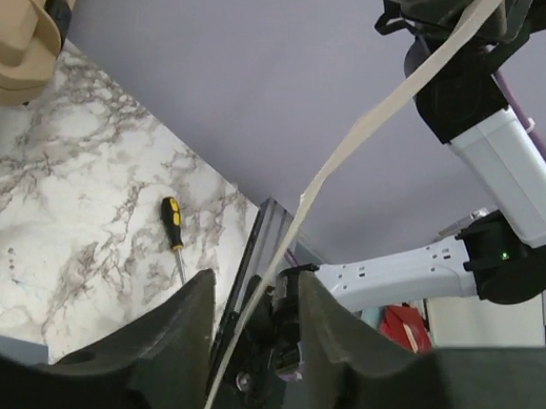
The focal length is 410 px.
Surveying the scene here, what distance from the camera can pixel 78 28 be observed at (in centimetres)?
72.6

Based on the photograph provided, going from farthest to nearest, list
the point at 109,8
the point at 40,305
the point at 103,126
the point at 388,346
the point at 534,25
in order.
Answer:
the point at 109,8 > the point at 103,126 > the point at 40,305 > the point at 534,25 > the point at 388,346

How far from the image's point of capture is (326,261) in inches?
35.41

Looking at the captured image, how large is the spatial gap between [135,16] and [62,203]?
36.0cm

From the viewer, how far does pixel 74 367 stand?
2.50 inches

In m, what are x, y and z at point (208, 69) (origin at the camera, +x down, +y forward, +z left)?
(-0.234, 0.732, 0.112)

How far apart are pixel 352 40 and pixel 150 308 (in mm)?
506

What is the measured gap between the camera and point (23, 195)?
0.493 metres

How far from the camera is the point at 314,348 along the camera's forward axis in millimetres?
92

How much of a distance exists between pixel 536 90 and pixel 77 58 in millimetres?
734

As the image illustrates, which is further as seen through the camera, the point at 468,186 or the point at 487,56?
the point at 468,186

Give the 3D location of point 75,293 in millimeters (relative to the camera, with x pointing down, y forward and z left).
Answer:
(104, 473, 230)

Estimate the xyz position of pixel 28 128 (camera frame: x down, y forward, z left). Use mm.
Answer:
(-100, 548, 322)

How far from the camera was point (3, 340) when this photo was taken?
1.296 ft

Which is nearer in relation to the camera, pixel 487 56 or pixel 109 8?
pixel 487 56

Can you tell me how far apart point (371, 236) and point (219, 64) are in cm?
46.4

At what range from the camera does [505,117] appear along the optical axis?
1.092 ft

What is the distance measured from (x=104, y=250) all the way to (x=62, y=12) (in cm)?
27.6

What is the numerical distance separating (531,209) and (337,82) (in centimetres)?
40.7

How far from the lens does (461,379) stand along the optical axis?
0.101 ft

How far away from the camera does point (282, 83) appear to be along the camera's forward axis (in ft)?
2.380

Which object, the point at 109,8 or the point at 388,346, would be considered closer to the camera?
the point at 388,346

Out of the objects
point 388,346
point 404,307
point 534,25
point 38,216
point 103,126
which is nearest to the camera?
point 388,346
